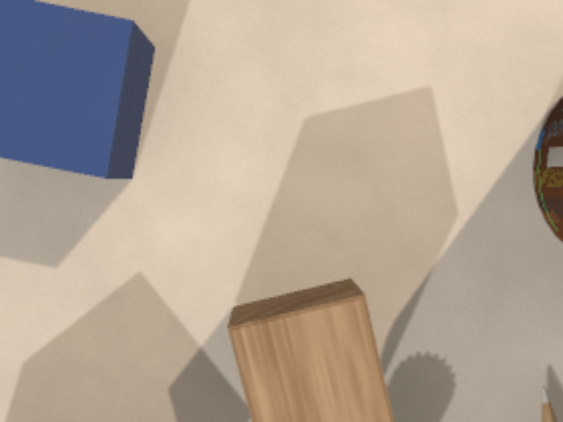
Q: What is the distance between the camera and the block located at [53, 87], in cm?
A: 24.2 cm
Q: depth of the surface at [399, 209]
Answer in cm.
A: 29.3 cm
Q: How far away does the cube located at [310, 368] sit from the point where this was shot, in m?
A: 0.249 m
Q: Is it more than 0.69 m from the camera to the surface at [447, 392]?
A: no
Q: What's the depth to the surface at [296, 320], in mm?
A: 248 mm
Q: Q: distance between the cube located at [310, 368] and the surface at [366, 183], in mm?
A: 77 mm
